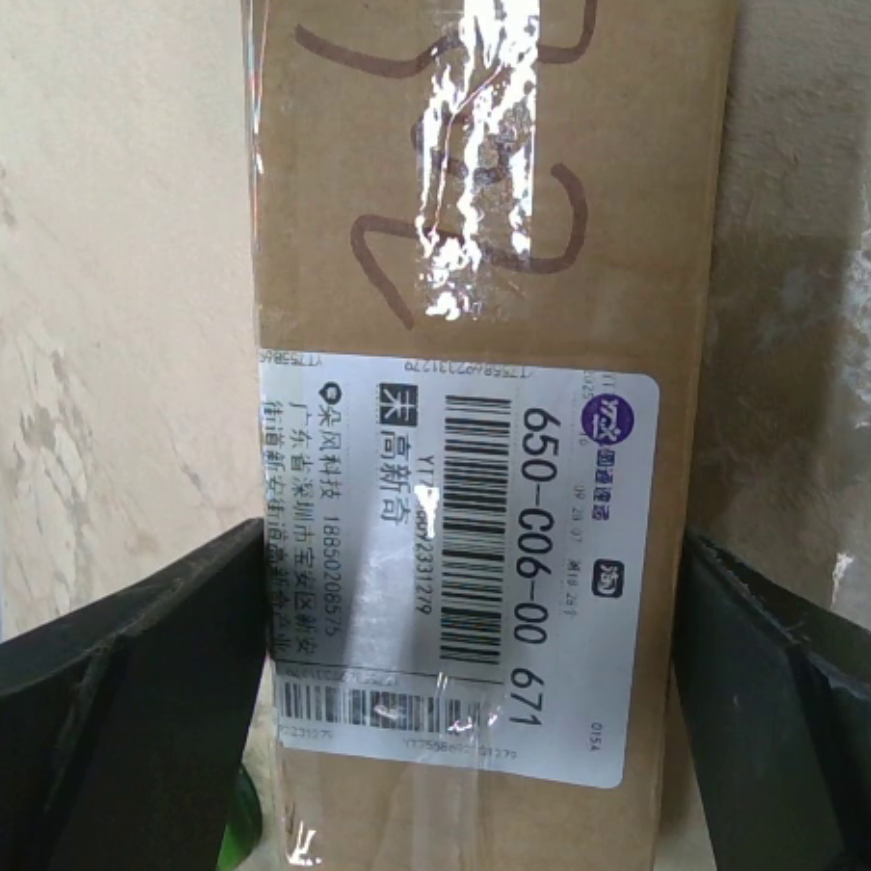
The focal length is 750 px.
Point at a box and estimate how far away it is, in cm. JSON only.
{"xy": [486, 124], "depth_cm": 10.9}
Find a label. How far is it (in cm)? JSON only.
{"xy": [455, 505], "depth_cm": 12.2}
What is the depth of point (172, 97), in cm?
28.7
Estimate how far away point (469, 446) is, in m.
0.120
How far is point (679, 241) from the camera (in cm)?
11.0
